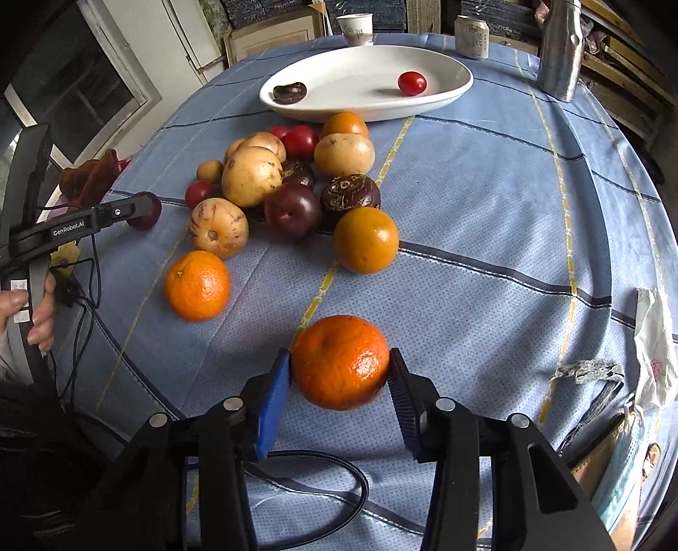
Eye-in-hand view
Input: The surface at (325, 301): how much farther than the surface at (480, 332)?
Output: 2.6 cm.
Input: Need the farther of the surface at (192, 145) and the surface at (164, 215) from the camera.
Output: The surface at (192, 145).
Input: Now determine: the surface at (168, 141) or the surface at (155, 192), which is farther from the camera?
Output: The surface at (168, 141).
